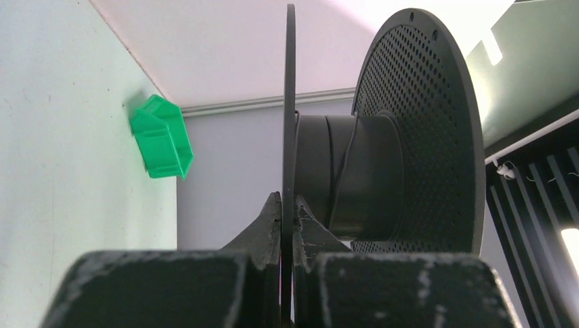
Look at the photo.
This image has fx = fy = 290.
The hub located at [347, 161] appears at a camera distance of 162 mm.
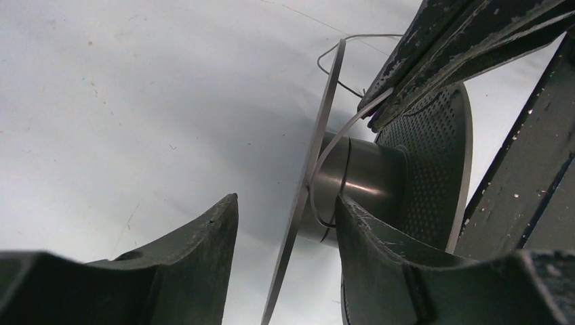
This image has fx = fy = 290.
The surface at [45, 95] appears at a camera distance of 330 mm.
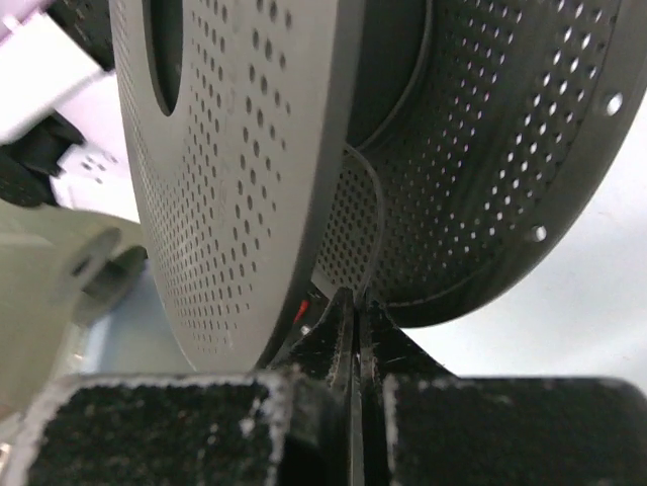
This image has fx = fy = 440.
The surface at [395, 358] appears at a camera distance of 84 mm.
